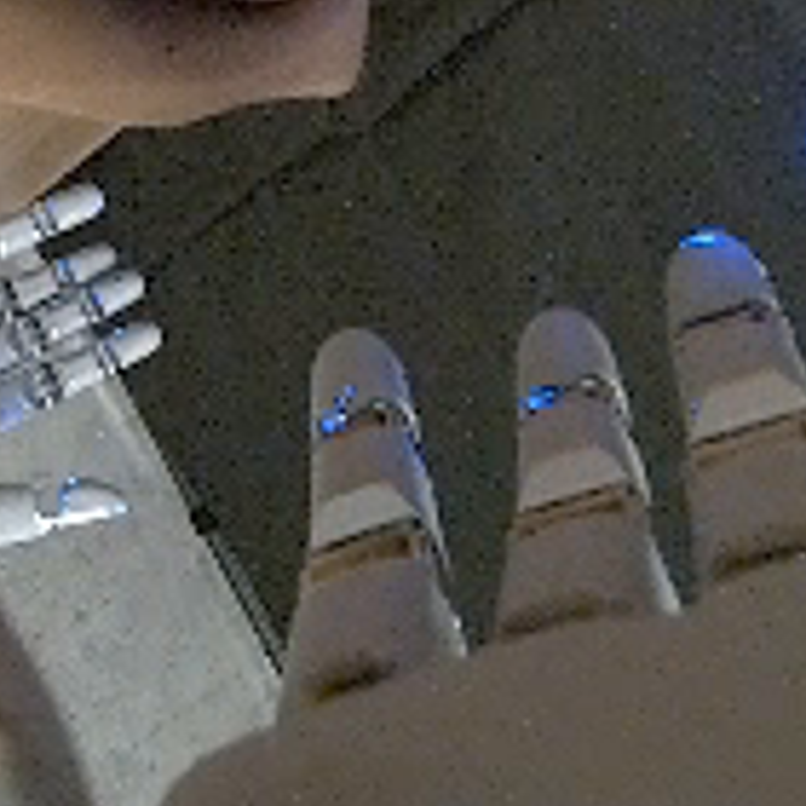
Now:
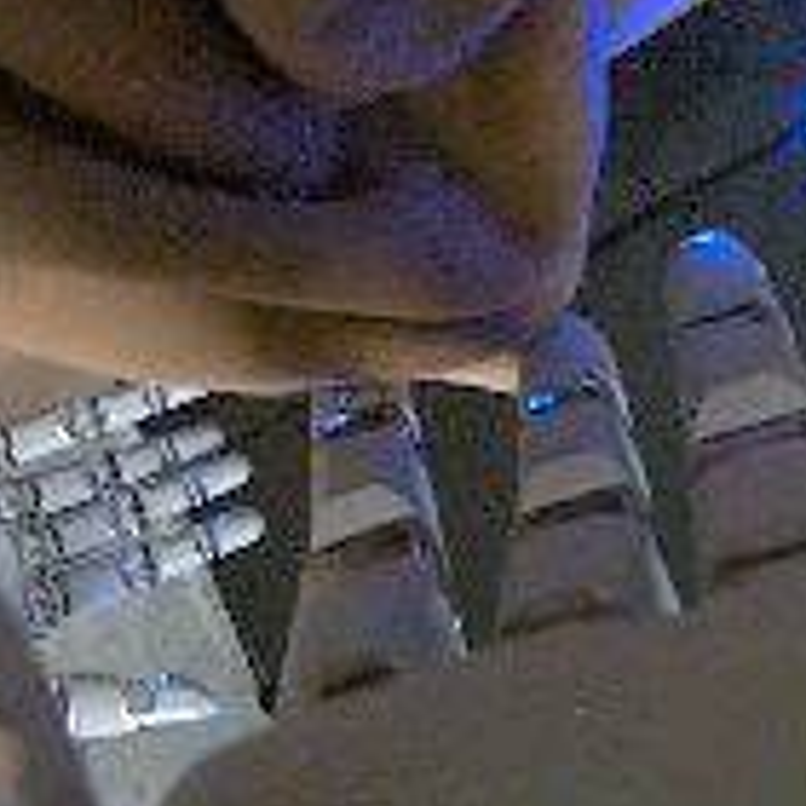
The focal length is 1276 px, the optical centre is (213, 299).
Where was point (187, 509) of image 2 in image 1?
[87, 327]
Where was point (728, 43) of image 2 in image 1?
out of view
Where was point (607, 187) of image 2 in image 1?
out of view
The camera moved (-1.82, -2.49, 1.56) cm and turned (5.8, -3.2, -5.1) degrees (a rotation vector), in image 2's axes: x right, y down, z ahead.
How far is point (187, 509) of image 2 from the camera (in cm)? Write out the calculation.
In image 1: (87, 327)
Lens distortion: small, but non-square pixels can throw off triangulation
Depth by eye ≈ 58.3 cm
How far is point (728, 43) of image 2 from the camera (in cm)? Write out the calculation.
In image 1: out of view, so can't triangulate
Depth by eye ≈ 77.0 cm
